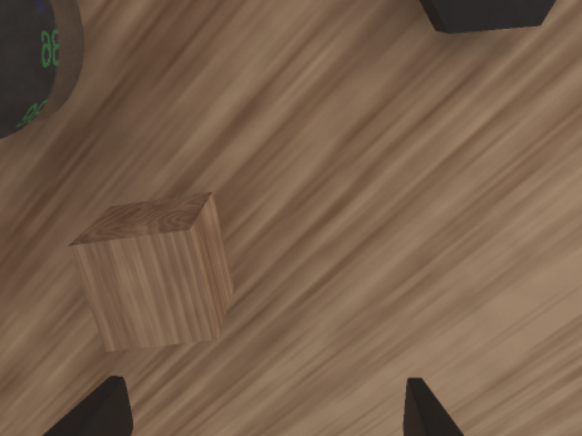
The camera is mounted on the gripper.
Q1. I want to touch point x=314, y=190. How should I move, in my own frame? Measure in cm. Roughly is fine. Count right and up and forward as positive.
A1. [1, 4, 4]

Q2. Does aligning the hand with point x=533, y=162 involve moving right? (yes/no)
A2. yes

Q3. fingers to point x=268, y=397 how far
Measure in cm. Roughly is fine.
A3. 5

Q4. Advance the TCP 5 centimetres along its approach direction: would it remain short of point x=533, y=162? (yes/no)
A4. no

